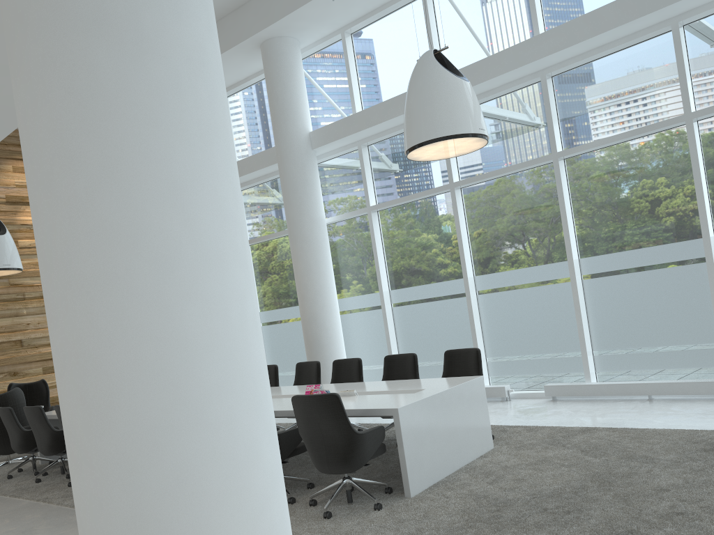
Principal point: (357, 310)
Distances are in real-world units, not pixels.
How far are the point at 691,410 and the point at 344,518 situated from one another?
161 inches

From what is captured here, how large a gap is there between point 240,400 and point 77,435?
1.55 feet

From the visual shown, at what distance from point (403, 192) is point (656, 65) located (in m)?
3.91

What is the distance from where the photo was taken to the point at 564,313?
27.2ft

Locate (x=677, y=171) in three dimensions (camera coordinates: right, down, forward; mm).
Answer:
(3729, -1623, 7197)

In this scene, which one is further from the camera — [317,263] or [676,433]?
[317,263]

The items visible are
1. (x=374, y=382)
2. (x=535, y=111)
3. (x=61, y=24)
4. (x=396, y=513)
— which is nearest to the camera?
(x=61, y=24)

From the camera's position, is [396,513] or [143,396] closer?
[143,396]

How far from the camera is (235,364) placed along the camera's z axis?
6.10ft

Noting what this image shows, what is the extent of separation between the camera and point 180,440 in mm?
1742

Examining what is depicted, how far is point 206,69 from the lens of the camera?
6.29 feet

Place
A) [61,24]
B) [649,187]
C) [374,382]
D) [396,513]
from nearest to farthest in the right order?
[61,24] < [396,513] < [374,382] < [649,187]

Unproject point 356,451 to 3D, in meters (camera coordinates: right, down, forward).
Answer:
(0.00, 1.09, 4.77)

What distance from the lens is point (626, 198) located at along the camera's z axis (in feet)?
25.0

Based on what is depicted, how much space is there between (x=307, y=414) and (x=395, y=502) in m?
1.00

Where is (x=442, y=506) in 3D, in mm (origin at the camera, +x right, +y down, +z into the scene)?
(642, 1473, 4648)

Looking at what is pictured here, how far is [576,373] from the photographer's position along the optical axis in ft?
27.1

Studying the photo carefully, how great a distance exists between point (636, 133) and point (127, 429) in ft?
23.7

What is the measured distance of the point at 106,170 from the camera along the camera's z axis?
1721 mm

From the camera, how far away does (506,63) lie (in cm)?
790

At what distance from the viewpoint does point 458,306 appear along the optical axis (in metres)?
9.36

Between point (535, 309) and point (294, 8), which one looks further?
point (294, 8)

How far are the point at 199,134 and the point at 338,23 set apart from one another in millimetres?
9013
